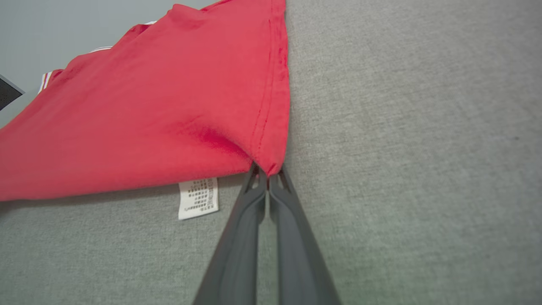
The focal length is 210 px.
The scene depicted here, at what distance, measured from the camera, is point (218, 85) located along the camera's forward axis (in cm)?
16.1

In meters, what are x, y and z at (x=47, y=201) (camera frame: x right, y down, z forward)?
(-0.180, 0.042, 0.158)

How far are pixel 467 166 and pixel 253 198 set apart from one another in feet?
0.328

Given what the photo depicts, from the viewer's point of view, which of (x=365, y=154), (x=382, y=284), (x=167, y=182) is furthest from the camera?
(x=167, y=182)

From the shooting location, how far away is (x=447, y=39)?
0.451 ft

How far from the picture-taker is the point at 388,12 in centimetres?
17.3

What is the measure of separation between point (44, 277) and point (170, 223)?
0.315 ft

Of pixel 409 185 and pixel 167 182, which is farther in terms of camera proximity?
pixel 167 182

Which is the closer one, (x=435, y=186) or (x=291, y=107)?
(x=435, y=186)

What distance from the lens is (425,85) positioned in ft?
0.400

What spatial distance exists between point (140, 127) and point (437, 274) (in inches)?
7.68

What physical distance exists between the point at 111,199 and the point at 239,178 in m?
0.094

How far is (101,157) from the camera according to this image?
15.0 cm

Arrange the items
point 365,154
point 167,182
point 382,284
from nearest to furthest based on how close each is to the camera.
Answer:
1. point 382,284
2. point 365,154
3. point 167,182

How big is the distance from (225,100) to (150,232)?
0.096 m

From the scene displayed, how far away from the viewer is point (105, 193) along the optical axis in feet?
0.467

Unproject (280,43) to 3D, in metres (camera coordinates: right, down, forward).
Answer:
(0.009, -0.088, 0.172)

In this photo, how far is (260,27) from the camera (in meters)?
0.191

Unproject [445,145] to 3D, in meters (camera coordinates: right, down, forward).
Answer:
(0.087, -0.002, 0.101)

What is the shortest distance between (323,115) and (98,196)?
0.540ft

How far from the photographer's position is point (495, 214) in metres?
0.081

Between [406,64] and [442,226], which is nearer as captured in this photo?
[442,226]

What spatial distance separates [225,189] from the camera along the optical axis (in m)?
0.118
